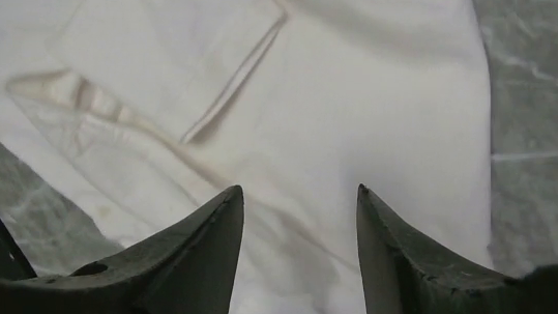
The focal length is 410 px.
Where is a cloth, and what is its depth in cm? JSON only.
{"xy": [165, 85], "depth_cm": 25.5}
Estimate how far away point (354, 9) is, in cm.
23.5
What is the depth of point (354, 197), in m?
0.264
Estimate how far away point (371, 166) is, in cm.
25.8
